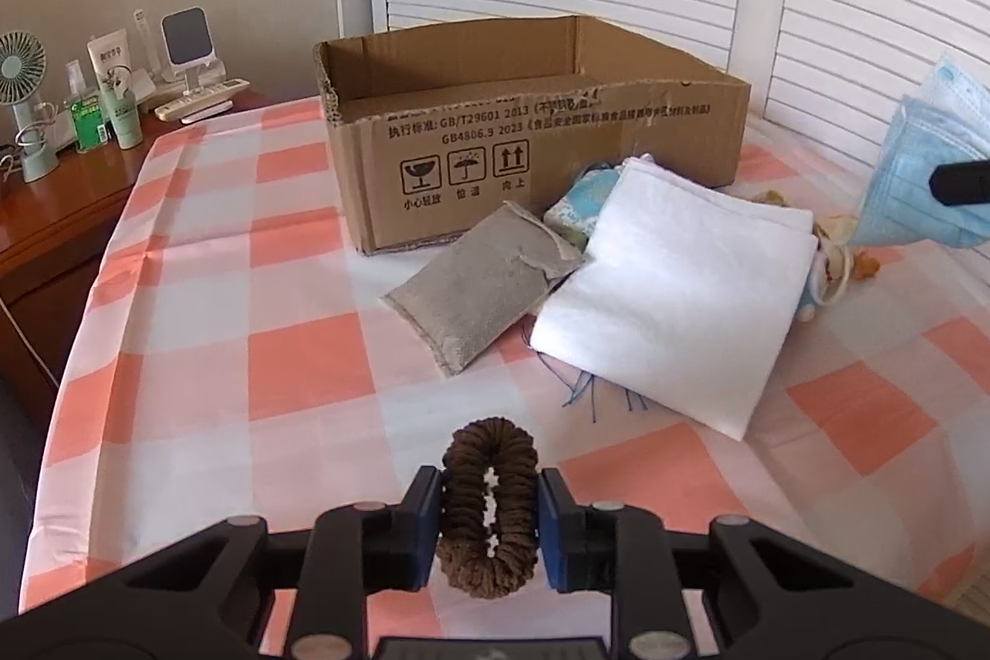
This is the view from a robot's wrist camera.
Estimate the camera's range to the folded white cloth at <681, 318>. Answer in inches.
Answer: 8.5 inches
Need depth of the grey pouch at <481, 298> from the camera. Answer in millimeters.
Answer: 250 millimeters
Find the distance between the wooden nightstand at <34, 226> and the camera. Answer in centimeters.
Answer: 47.8 centimeters
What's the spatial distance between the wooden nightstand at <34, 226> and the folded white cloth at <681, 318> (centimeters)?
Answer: 64.7 centimeters
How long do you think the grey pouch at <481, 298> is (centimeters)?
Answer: 7.8 centimeters
